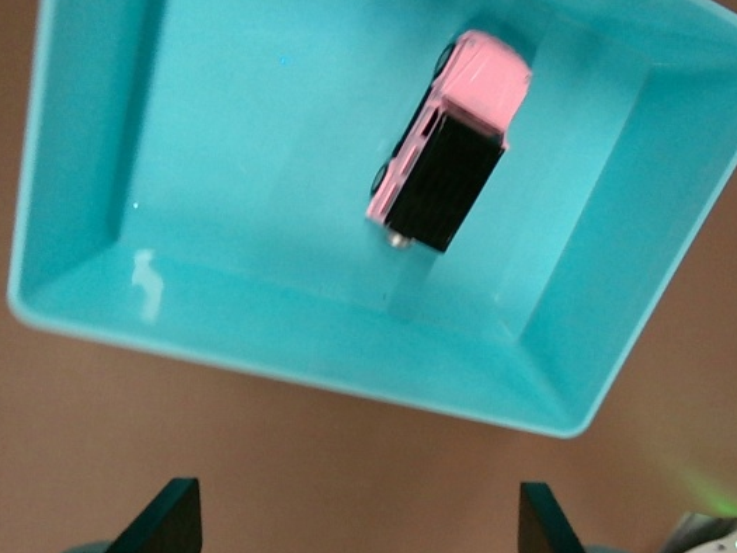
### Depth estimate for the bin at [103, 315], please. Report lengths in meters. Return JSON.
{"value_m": 0.279}

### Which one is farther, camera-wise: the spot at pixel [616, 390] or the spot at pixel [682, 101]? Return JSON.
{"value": "spot at pixel [616, 390]"}

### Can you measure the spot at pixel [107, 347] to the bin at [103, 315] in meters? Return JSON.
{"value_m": 0.110}

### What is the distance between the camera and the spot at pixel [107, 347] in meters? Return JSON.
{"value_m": 0.376}

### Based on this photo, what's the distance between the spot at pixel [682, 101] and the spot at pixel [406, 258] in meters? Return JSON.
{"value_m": 0.196}

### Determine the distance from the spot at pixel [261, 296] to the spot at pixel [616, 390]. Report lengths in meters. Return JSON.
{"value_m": 0.307}

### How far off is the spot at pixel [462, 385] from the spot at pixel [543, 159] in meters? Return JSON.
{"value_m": 0.161}

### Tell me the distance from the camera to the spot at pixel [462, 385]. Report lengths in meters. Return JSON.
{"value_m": 0.343}

